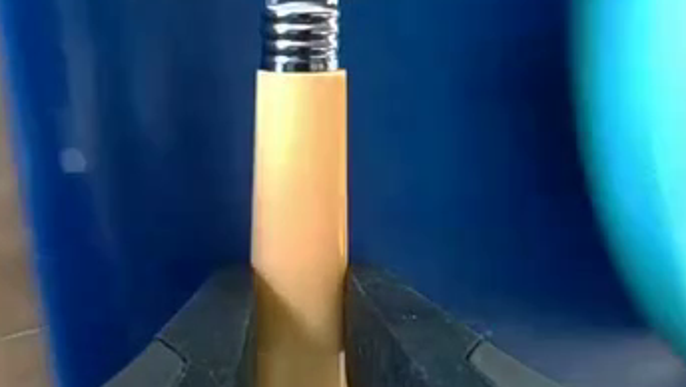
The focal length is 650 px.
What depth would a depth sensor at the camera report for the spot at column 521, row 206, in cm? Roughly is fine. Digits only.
16

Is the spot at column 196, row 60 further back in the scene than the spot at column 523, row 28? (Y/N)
N.

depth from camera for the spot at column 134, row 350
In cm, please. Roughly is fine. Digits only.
11

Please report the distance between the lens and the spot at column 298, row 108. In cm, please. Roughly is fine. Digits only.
9

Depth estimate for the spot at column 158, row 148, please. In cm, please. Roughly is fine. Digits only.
10

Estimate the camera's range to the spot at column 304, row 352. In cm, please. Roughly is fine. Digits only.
10

